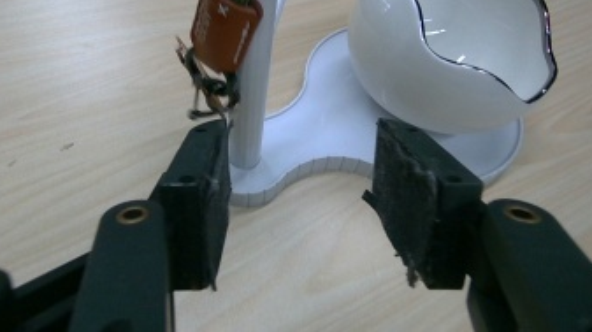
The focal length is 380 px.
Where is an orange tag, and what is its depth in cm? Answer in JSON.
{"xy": [227, 20], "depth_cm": 13.8}
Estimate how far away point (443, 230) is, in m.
0.073
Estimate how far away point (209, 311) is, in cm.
19.1
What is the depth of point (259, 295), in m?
0.199
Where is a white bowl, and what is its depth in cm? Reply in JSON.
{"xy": [448, 32], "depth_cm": 29.3}
